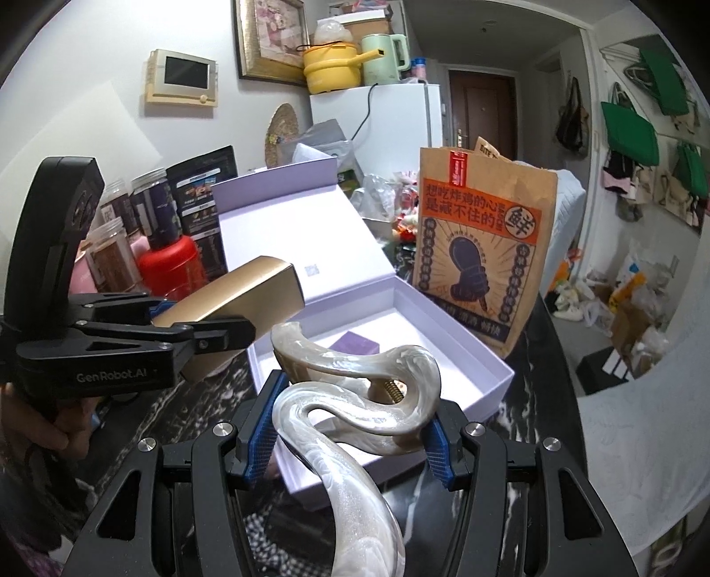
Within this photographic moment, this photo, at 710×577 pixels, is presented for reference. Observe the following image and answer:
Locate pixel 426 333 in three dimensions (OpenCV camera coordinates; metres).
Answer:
(0.100, 0.039, 0.346)

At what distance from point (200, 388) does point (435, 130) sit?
103.8cm

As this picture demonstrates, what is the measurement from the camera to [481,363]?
0.26m

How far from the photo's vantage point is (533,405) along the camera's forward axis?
0.24 meters

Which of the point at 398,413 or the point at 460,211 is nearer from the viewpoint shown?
the point at 398,413

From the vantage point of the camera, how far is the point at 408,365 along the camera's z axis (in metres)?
0.10

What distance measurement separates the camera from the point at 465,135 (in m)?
2.90

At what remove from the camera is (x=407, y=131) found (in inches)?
33.41

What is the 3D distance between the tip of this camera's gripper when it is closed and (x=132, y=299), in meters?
0.16

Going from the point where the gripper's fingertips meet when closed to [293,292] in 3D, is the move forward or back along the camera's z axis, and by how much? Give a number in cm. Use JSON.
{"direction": "forward", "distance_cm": 5.1}

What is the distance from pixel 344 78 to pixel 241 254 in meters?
0.88

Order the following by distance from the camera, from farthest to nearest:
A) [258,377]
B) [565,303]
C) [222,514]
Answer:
[565,303]
[258,377]
[222,514]

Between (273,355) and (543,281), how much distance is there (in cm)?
55.3

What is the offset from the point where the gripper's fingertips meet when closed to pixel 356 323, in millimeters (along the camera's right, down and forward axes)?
(9, -8, 258)

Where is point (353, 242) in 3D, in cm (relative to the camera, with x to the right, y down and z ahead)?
(0.6, -9.0, 40.1)

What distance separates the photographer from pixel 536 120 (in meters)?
1.92

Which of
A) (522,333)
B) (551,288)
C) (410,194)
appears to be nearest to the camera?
(522,333)

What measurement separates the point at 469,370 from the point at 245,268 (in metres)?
0.25

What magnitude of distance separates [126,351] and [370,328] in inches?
12.51

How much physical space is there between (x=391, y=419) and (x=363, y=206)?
475mm

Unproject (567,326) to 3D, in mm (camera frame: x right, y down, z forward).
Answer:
(1340, 141, 1289)

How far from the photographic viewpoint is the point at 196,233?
16.38 inches

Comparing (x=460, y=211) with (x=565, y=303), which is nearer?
(x=460, y=211)

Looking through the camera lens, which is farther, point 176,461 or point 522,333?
point 522,333

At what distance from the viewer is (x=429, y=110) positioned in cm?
78.1

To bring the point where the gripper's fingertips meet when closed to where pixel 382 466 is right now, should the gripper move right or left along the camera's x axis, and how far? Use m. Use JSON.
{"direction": "right", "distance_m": 0.024}

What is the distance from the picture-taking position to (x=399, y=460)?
191mm
